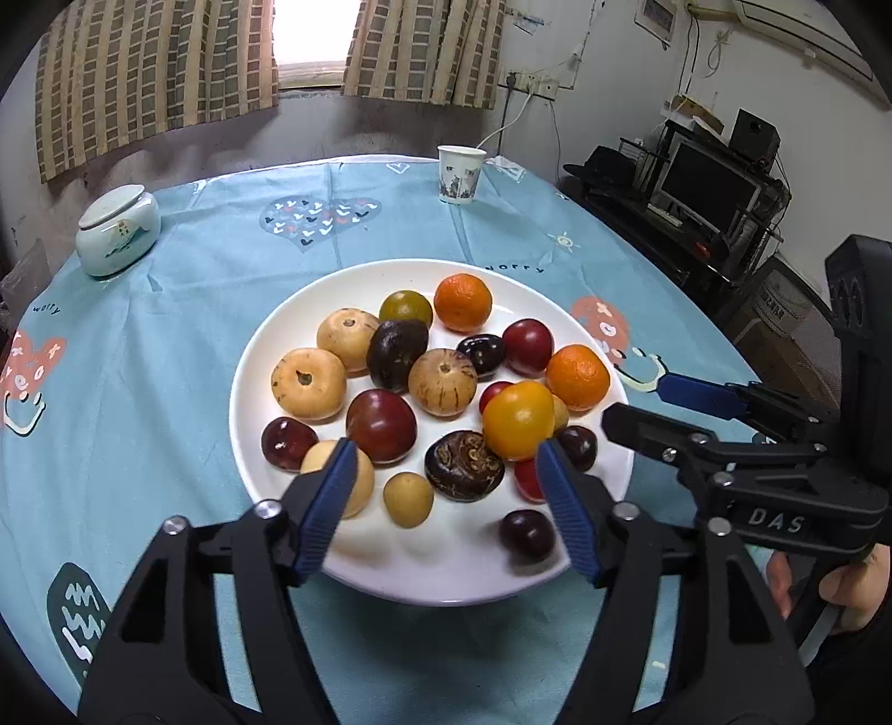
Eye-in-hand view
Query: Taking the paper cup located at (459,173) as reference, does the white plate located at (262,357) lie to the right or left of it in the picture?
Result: Left.
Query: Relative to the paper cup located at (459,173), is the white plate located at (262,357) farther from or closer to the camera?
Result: Closer.
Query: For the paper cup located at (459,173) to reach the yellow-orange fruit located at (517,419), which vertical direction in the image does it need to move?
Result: Down.
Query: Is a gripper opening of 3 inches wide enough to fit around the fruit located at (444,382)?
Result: Yes.
